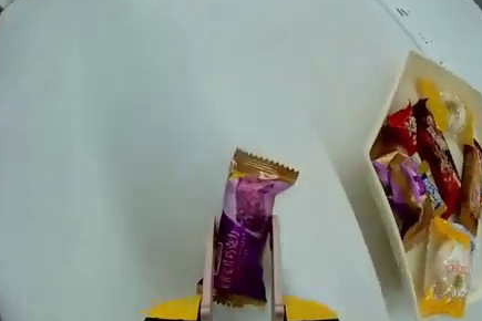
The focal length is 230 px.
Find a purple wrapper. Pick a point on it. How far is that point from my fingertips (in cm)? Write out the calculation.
Where the fingertips would meet: at (263, 283), depth ≈ 12.8 cm
Purple wrapper: at (243, 230), depth ≈ 11.6 cm
Forward = object depth - fingertip depth = 11.6 - 12.8 = -1.2 cm
Right of the fingertips ≈ -1.2 cm
Down from the fingertips ≈ -3.4 cm
Total distance = sqrt(forward^2 + right^2 + down^2) = sqrt((-1.2)^2 + (-1.2)^2 + (-3.4)^2) = 3.8 cm
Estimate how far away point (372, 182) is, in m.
0.114
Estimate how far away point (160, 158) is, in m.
0.138
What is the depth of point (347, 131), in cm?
14.5
